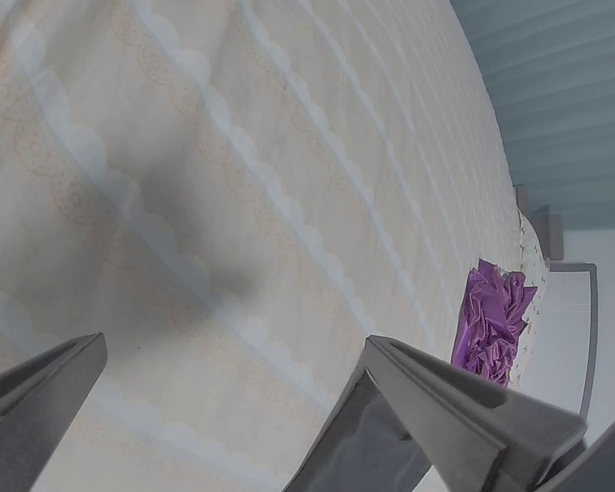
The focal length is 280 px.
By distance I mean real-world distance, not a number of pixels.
distance from the spot at pixel (412, 9) to the spot at pixel (251, 57)?
=> 46.4 centimetres
Give the 3D distance separating the spot at pixel (445, 128) and the spot at pixel (139, 30).
=> 47.9 centimetres
Tell me the distance between the camera and the spot at pixel (412, 9).
=> 41.5 centimetres
Range to the spot at pixel (163, 118)?
=> 12.0 centimetres
How far does the spot at pixel (180, 33) sit from the spot at pixel (163, 118)?
=> 5.7 centimetres
